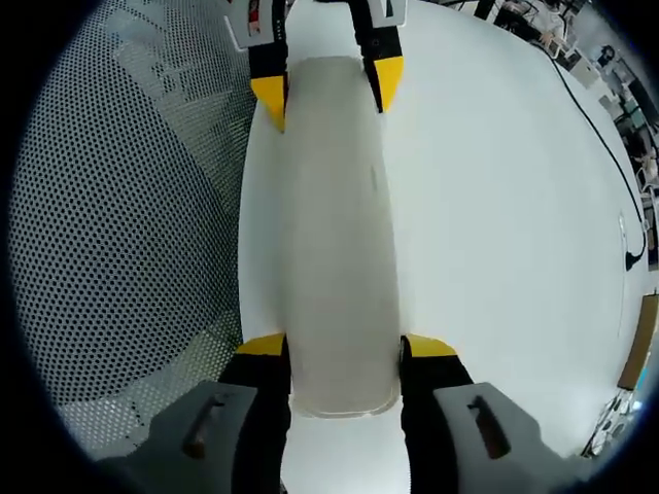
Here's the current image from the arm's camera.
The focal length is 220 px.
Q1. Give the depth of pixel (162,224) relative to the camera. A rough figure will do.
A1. Roughly 10 cm.

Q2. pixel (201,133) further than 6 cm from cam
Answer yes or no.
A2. Yes

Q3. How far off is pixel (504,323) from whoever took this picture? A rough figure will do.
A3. That's 12 cm.

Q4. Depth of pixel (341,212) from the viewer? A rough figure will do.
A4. Around 11 cm.

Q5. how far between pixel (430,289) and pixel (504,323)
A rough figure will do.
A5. 7 cm

